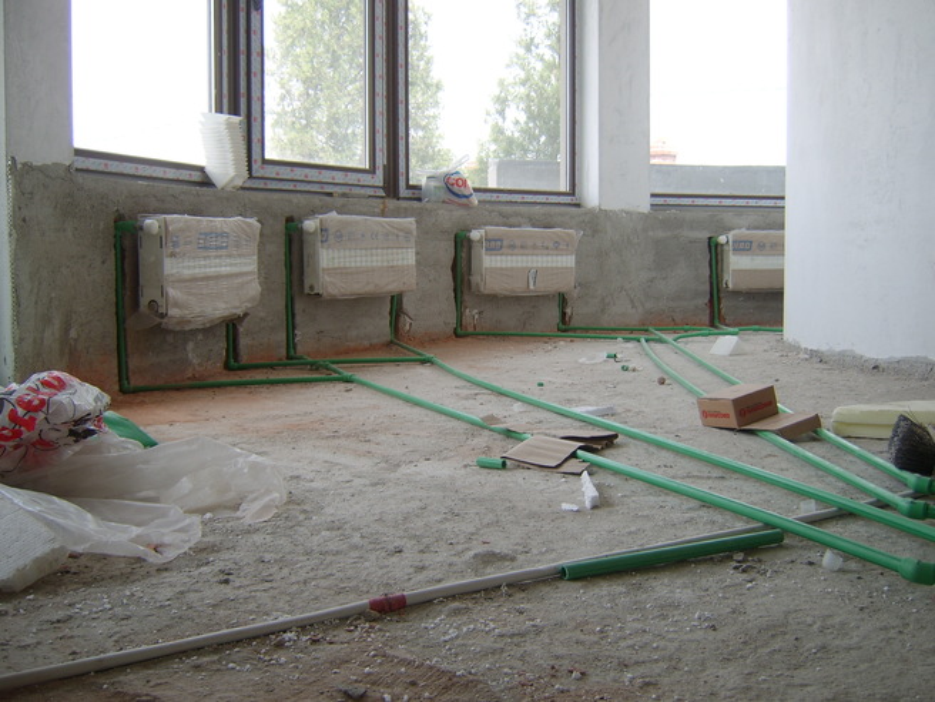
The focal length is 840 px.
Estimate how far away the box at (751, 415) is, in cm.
193.2
